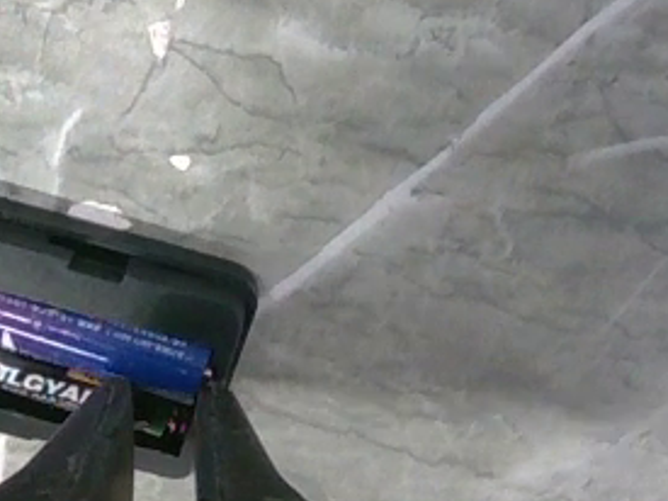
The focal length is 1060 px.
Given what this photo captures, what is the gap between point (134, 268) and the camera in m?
0.14

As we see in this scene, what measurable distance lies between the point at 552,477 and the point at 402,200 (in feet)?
0.18

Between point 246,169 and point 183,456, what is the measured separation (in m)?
0.05

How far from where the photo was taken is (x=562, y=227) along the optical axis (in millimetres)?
143

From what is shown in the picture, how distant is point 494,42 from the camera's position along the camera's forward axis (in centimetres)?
12.9

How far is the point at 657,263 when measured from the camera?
14.6 cm

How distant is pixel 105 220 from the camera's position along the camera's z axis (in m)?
0.14

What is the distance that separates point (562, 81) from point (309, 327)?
5.0 centimetres

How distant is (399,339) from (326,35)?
48 millimetres

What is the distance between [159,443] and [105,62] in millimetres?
58

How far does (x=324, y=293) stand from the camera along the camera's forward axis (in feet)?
0.49

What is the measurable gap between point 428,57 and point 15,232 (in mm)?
60

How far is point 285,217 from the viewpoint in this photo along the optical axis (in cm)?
14.4

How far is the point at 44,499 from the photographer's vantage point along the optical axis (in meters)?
0.10

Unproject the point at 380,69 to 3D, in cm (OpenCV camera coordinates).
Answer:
(0.5, -2.2, 13.1)

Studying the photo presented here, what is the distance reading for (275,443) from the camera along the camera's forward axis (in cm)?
16.7

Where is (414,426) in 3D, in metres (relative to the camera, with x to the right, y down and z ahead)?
(0.012, 0.027, 0.164)

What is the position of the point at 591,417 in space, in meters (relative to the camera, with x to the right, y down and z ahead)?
(0.037, 0.025, 0.161)
